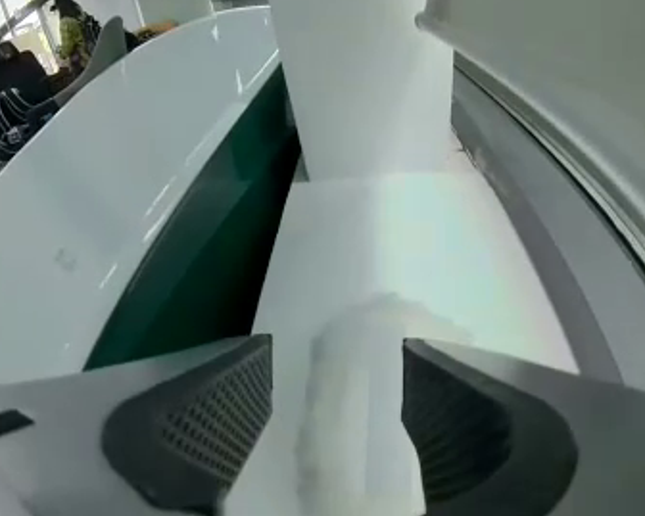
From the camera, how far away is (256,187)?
1.318 ft

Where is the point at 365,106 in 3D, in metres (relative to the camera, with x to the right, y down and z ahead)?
(0.052, -0.183, 0.318)

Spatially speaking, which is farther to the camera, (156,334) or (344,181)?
(344,181)

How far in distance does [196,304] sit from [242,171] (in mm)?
170

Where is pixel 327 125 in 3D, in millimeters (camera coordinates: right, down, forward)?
(5, -168, 346)

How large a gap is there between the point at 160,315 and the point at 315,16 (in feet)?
1.144

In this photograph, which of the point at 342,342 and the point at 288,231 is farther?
the point at 288,231

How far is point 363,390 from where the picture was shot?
0.230 metres

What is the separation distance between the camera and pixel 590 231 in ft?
0.653

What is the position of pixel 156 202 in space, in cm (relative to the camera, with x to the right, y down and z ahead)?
(-15.4, -4.6, 24.7)

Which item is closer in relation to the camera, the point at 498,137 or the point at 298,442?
the point at 298,442

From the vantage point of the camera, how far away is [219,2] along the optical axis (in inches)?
35.49

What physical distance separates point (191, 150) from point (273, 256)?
15.4 cm

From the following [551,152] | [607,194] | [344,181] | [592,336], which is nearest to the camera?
[592,336]

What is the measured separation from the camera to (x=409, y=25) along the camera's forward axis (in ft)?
0.775

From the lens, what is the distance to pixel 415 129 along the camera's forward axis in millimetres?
331

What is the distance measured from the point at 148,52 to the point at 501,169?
0.974 metres

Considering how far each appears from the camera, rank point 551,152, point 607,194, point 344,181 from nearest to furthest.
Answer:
point 607,194
point 551,152
point 344,181

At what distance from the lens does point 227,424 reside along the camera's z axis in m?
0.095

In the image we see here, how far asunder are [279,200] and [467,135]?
1.040 ft

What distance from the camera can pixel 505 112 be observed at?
0.351 metres

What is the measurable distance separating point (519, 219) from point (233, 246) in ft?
1.113

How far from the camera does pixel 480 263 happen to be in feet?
0.871
